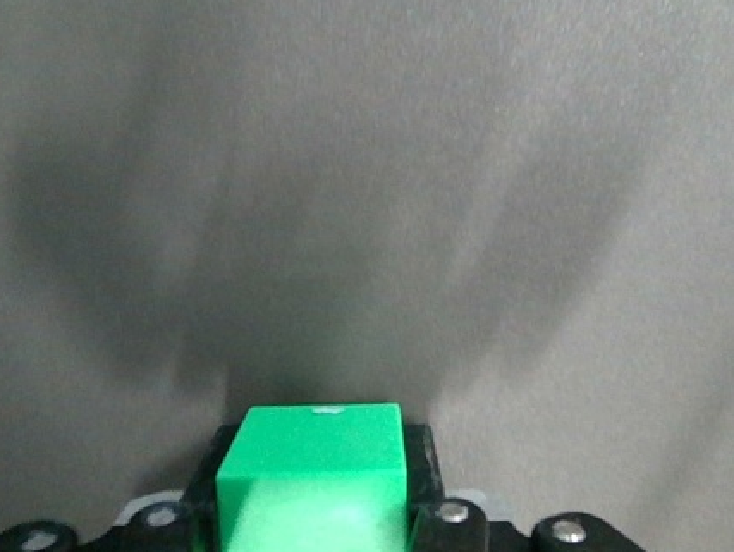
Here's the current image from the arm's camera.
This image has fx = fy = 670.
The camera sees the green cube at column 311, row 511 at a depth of 130 mm.
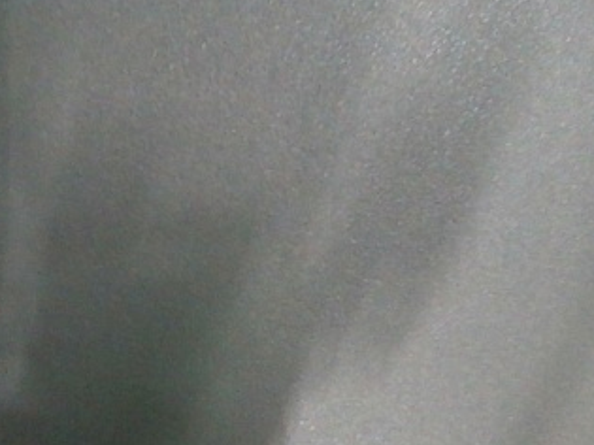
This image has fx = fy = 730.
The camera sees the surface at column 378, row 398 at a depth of 176 mm.
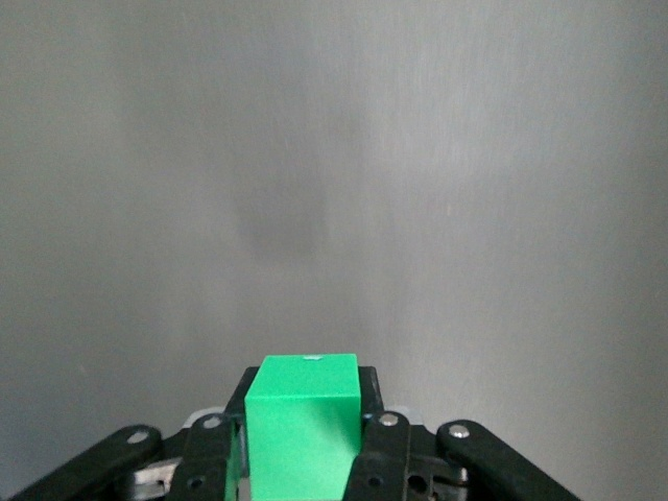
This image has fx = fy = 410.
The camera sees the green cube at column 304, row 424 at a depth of 123 mm.
